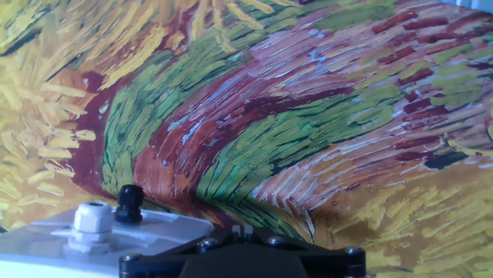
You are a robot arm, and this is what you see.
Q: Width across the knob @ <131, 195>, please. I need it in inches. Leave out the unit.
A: 0.8
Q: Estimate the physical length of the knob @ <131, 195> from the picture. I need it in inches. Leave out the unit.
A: 1.4
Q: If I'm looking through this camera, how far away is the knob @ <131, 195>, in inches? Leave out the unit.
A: 13.7
